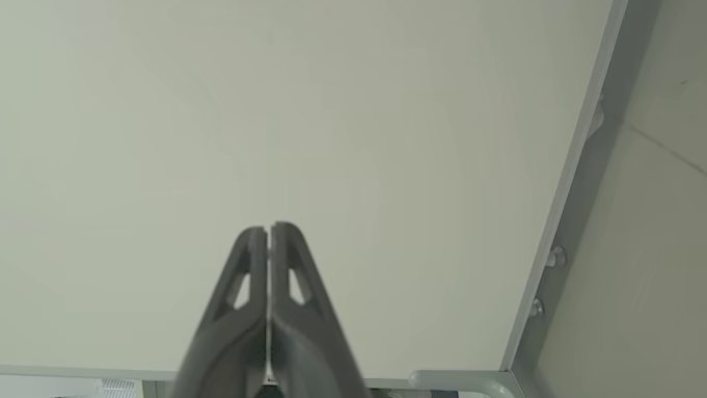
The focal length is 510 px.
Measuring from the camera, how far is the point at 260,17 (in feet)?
2.000

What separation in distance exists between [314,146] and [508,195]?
29.6cm

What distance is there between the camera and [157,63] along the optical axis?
1.999 feet

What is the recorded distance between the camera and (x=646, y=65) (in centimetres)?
70.3

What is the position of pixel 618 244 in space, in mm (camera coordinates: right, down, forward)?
(350, 59, 760)

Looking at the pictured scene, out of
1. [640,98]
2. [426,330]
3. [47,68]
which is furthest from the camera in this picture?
[426,330]

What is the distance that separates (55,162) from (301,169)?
34.2 centimetres

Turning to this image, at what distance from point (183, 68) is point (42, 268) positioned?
0.386 meters

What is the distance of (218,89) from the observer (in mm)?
640

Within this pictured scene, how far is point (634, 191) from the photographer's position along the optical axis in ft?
2.386

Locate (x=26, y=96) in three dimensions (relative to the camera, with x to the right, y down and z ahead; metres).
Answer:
(-0.423, -0.131, 0.594)

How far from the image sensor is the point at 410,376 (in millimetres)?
923

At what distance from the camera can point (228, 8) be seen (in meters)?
0.597

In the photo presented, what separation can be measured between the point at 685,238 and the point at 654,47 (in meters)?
0.238

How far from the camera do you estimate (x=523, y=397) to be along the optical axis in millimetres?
906

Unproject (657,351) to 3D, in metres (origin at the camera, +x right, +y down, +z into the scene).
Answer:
(0.357, 0.180, 0.688)

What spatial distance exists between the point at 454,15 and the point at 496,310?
47.9 centimetres

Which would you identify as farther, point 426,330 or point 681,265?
point 426,330

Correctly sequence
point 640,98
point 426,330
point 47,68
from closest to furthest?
point 47,68 → point 640,98 → point 426,330

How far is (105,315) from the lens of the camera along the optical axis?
77.1 cm

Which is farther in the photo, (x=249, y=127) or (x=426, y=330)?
(x=426, y=330)

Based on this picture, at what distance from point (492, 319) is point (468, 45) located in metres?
0.453
